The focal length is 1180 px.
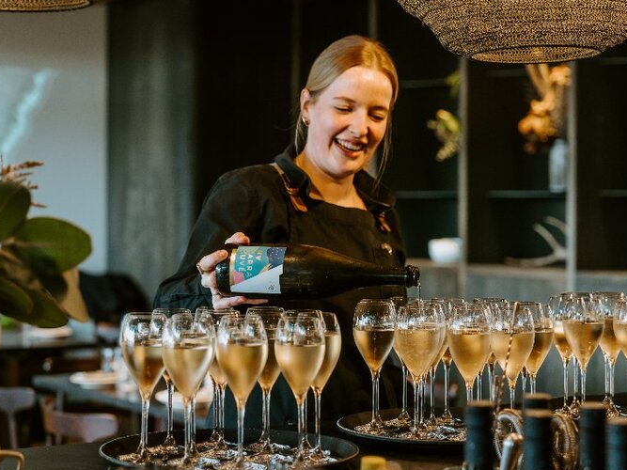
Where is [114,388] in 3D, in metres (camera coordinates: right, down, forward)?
(-0.77, 0.59, 4.56)

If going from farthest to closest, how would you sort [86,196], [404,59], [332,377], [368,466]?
1. [86,196]
2. [404,59]
3. [332,377]
4. [368,466]

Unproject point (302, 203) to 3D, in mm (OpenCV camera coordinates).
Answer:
(-25, -71, 2650)

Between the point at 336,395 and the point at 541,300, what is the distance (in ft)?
10.7

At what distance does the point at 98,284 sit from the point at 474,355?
19.3 feet

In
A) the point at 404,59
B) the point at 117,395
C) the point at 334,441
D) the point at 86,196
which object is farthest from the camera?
the point at 86,196

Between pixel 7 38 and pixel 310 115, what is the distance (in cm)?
528

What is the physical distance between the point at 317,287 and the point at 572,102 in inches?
130

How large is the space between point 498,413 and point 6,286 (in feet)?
2.21

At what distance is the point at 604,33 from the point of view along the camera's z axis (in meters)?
1.94

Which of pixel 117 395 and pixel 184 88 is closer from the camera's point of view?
pixel 117 395

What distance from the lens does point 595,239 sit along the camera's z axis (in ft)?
18.0

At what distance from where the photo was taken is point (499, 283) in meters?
5.77

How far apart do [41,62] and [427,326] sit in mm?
6289

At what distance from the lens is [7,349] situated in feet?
18.7

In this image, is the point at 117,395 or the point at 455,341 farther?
the point at 117,395

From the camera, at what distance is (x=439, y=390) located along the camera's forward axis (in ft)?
13.7

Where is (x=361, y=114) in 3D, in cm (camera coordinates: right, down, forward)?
(11, -27, 264)

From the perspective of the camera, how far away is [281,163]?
2689 millimetres

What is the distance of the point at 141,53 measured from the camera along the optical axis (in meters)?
7.55

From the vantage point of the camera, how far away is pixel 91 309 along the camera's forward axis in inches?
292

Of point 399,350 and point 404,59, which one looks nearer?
point 399,350

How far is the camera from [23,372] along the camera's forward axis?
593 centimetres
